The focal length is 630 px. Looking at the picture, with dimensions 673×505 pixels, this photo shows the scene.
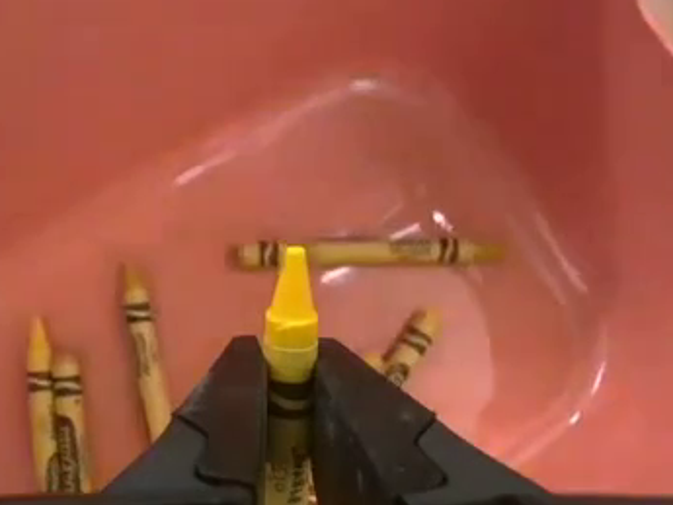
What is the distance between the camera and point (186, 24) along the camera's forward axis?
0.502ft

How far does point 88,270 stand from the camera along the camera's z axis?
0.202m

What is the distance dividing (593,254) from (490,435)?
2.72 inches

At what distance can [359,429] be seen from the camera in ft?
0.238

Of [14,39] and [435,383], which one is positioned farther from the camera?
[435,383]

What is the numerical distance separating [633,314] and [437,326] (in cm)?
6.1

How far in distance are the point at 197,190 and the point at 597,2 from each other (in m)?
0.127

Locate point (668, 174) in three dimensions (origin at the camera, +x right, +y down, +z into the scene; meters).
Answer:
(0.088, -0.021, 0.187)

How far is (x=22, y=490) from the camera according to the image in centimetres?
18.8

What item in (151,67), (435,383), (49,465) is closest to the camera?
(151,67)

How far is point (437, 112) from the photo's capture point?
232 mm

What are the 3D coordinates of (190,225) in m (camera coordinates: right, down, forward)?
(-0.050, -0.009, 0.211)

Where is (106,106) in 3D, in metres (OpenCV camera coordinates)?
(-0.061, -0.039, 0.161)

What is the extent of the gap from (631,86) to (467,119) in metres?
0.060

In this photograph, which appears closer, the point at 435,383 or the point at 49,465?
the point at 49,465

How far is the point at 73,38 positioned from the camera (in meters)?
0.132

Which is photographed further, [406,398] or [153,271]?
[153,271]

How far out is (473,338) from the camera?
223 mm

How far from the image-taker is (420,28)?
20.7 cm

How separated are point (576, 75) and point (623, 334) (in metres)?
0.089

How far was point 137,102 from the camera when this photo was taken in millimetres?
169

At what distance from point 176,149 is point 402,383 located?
107 millimetres

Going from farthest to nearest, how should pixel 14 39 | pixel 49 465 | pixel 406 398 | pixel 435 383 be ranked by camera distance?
pixel 435 383 > pixel 49 465 > pixel 14 39 > pixel 406 398
